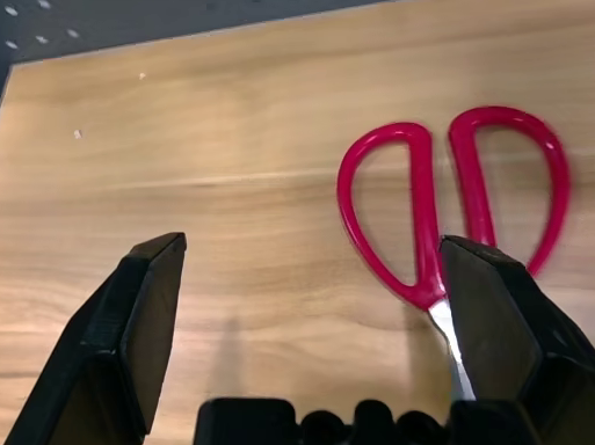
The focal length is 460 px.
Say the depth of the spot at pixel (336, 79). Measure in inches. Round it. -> approximately 9 in
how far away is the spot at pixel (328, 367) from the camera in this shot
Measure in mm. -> approximately 185 mm
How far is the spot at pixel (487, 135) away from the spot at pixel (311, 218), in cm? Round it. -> approximately 9 cm
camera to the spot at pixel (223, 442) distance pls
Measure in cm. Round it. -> approximately 6 cm
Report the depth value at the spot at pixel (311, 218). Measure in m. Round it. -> approximately 0.21 m
